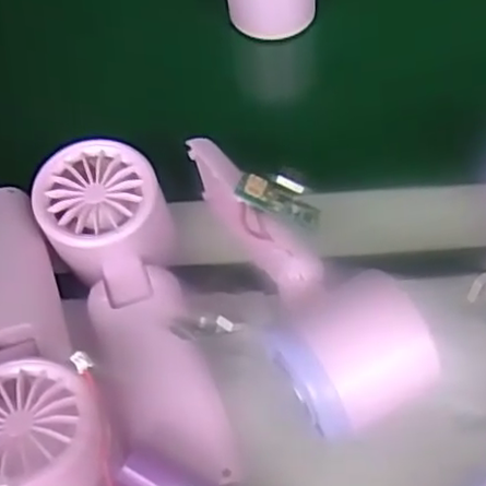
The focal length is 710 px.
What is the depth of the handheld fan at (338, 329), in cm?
30.1
